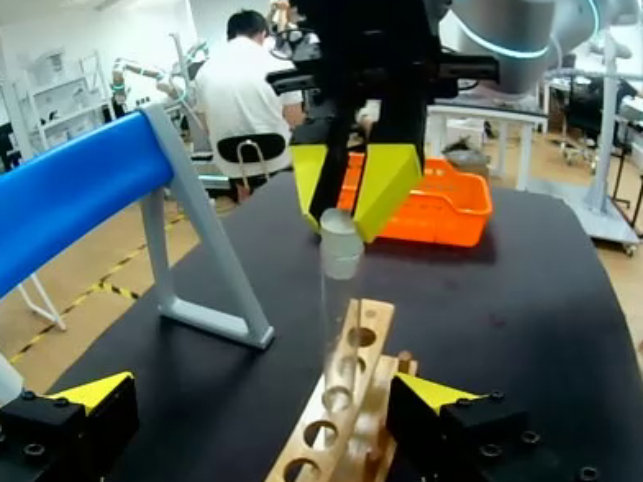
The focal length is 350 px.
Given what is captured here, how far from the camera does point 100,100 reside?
382.3 centimetres

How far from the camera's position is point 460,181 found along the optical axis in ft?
1.917

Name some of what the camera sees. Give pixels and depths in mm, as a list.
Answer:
- tube (340, 253): 143 mm

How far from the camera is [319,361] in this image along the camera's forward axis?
1.163 feet

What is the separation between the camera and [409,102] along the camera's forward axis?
0.154 meters

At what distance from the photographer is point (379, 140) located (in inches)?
5.64

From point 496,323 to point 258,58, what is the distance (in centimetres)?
146.7

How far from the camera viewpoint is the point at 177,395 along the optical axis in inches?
12.42

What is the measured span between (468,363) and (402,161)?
0.283 meters

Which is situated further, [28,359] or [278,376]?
[28,359]

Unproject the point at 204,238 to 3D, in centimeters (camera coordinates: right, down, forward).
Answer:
(-11.0, -0.3, 31.5)

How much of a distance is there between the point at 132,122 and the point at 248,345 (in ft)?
0.875

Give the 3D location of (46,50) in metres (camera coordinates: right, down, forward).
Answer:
(-3.451, -2.630, 2.992)

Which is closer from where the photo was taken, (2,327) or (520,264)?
(520,264)

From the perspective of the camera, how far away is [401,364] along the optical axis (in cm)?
26.5

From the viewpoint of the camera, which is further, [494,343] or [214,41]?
[214,41]

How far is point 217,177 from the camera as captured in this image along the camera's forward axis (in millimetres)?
2635

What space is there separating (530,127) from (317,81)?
1785 mm
